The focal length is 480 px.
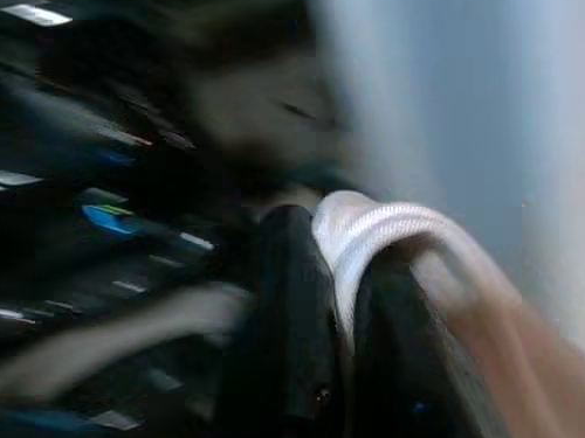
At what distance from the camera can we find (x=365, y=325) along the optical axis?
68 millimetres

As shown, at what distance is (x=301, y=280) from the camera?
0.223 feet

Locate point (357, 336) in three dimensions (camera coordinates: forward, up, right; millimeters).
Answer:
(68, -17, 9)

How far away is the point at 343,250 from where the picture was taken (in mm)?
75

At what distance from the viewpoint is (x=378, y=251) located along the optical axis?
75 millimetres

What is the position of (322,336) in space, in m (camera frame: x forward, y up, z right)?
(0.062, -0.016, 0.004)

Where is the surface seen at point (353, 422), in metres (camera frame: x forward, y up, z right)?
(0.066, -0.029, 0.009)

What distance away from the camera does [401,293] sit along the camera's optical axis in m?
0.07

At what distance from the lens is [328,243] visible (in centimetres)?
7.6

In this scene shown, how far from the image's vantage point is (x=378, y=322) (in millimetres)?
67

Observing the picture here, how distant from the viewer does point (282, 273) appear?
6.8cm

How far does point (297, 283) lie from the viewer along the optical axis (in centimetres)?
6.7
